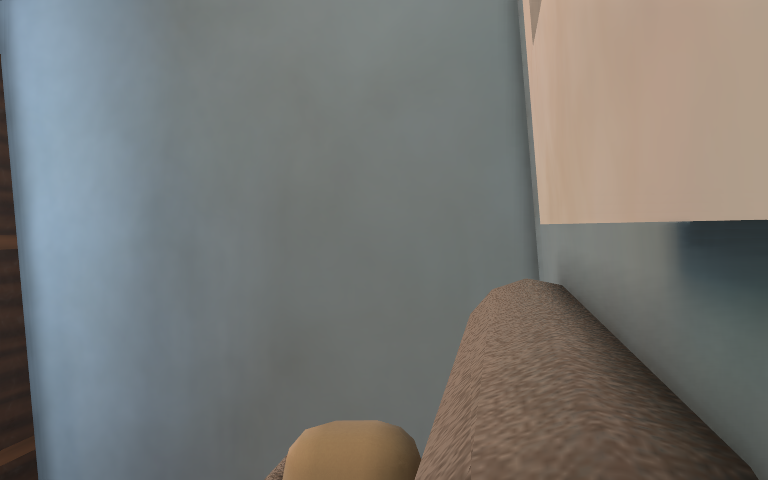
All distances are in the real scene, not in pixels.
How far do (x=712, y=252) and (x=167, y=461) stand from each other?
1298 millimetres

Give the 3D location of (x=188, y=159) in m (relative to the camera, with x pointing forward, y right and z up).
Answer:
(1.179, -0.432, 0.178)

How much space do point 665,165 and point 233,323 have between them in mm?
1187

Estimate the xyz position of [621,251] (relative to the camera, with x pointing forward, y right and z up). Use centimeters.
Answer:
(30.1, 13.4, -0.6)

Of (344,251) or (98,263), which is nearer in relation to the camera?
(344,251)

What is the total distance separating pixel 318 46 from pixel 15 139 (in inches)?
30.68

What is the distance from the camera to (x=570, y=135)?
110 millimetres

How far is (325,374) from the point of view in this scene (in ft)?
3.689

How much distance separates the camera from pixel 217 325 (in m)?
1.175

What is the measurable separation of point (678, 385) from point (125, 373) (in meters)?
1.262

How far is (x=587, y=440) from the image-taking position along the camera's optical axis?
16.2cm

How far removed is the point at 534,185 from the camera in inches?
37.72

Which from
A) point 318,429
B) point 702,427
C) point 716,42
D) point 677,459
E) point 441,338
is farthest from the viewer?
point 441,338

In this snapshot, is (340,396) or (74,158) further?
(74,158)

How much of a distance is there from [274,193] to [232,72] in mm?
278

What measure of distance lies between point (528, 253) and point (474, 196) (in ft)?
0.497

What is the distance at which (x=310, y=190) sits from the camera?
1120 millimetres

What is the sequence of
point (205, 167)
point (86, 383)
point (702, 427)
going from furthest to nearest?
point (86, 383) > point (205, 167) > point (702, 427)

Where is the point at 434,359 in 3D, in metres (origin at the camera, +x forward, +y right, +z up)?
(1.074, 0.102, -0.241)

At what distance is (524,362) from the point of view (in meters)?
0.271

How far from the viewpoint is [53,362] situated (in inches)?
49.96

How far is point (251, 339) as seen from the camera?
45.61 inches

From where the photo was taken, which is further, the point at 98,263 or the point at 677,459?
the point at 98,263
